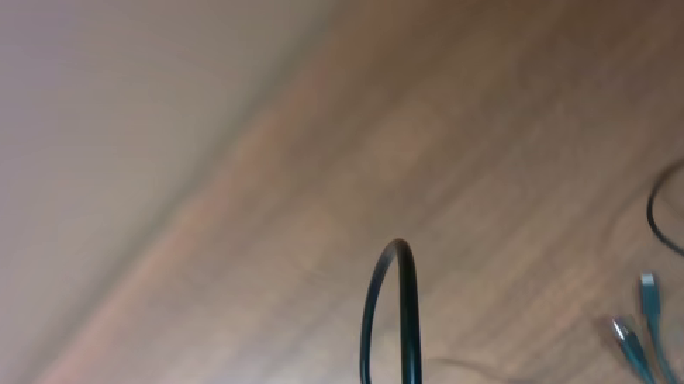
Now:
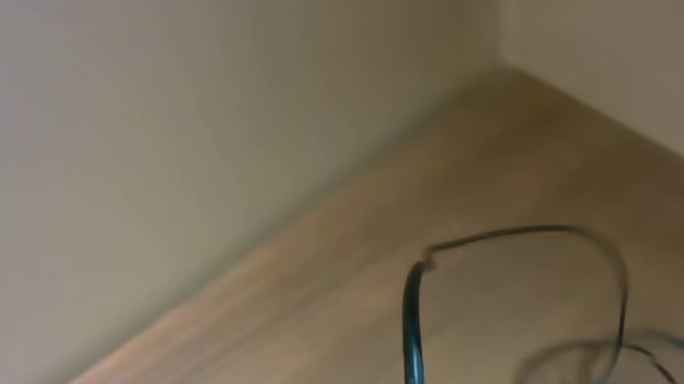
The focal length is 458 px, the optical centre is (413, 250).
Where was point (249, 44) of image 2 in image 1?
out of view
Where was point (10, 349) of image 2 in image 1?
[46, 265]
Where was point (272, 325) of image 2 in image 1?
[293, 199]
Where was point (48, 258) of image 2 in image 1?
[35, 168]
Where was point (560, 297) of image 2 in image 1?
[621, 115]
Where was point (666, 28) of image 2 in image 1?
out of view
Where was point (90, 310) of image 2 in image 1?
[106, 214]
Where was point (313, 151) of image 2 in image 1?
out of view
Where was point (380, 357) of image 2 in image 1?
[415, 217]
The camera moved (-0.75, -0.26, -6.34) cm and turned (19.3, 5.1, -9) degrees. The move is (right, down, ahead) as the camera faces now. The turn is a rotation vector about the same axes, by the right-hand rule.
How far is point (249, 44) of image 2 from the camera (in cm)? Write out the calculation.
Same point in image 1: out of view, so can't triangulate
Estimated depth ≈ 44.5 cm
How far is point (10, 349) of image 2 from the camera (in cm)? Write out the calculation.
Same point in image 1: (46, 265)
Lens distortion: small
Without the rotation = (46, 265) rotated by (-19.3, -5.1, 9) degrees = (-58, 363)
Parallax in x = -58 − 10 = -68 px
Pixels from centre = -58 − 413 = -471 px
Depth = (focal length × move right − pixels from centre × move ahead) ÷ parallax = (458 × (-0.75) − (-471) × (-6.34)) ÷ (-68) = (-343.5 − 2986.14) ÷ (-68) = -3329.64 ÷ (-68) = 49.0 cm
